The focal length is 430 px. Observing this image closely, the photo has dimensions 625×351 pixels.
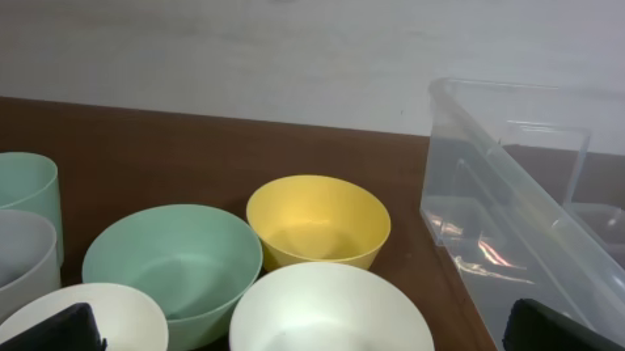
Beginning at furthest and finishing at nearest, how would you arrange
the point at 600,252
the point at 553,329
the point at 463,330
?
the point at 463,330
the point at 600,252
the point at 553,329

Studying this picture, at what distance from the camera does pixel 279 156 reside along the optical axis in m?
0.53

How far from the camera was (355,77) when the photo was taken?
59.1 cm

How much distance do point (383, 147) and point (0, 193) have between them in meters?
0.43

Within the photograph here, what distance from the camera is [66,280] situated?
0.33 m

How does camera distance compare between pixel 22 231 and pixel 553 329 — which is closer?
pixel 553 329

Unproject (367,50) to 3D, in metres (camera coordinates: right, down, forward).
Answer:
(0.074, -0.168, 0.573)

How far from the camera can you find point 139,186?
0.45 meters

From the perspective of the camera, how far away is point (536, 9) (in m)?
0.55

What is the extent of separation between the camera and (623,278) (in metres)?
0.18

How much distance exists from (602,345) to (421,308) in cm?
28.0

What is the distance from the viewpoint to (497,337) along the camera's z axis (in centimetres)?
30.7

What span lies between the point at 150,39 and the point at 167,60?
34 millimetres

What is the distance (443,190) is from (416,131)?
0.26 m

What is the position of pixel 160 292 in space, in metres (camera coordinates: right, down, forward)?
(-0.115, 0.089, 0.319)

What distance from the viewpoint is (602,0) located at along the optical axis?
0.54 metres

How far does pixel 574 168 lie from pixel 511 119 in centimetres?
10.2

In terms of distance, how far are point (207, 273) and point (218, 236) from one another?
30mm

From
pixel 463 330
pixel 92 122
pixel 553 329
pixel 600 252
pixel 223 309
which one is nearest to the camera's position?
pixel 553 329

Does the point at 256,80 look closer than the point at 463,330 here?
No

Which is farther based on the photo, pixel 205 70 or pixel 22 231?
pixel 205 70

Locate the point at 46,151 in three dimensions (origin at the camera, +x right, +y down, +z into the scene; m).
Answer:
(-0.312, -0.028, 0.491)

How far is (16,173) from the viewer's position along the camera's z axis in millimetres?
310
